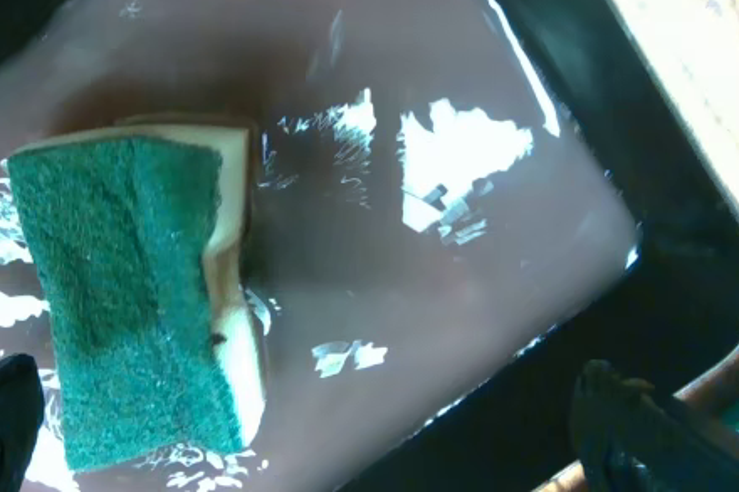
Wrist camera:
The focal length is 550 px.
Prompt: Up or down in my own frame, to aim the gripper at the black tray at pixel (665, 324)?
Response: It's down.

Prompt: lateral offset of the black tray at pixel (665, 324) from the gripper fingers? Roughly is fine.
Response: 11 cm right, more or less.

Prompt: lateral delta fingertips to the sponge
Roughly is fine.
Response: It's 4 cm left.

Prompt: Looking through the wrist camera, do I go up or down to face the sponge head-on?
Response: The answer is up.

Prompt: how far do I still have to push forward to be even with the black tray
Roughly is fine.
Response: 6 cm more.

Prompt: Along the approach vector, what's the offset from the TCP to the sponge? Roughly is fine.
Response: Looks like 3 cm.

